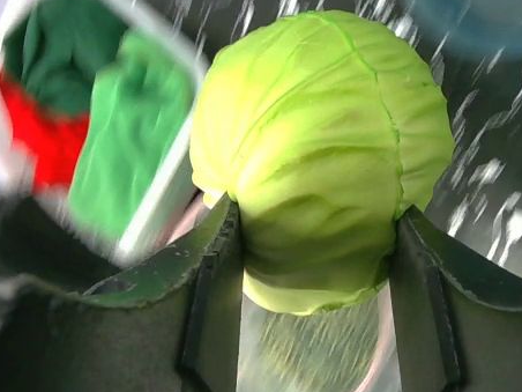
the pale green fake cabbage grip opening:
2.8 inches
